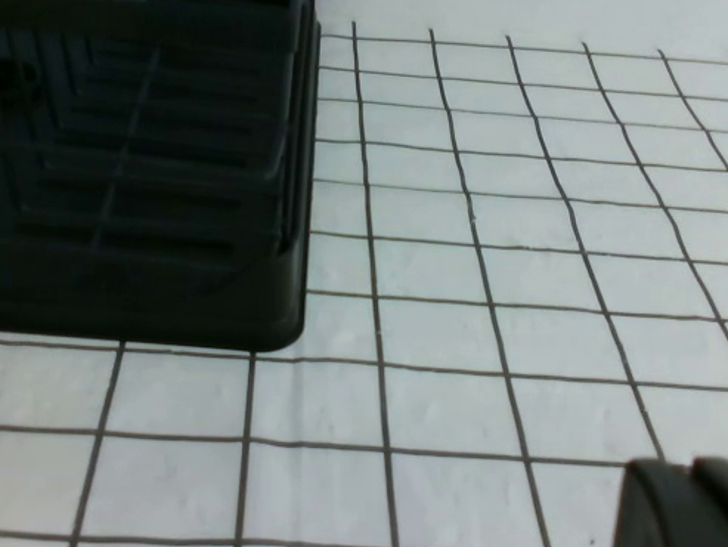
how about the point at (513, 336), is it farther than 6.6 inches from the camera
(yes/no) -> yes
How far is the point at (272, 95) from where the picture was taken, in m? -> Depth: 0.505 meters.
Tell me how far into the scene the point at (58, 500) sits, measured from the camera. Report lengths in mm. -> Close to 305 millimeters.
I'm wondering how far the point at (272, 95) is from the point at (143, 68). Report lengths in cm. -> About 7.7 centimeters apart.
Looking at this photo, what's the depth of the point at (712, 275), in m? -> Maybe 0.451 meters.
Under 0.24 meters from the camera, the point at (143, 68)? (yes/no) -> no
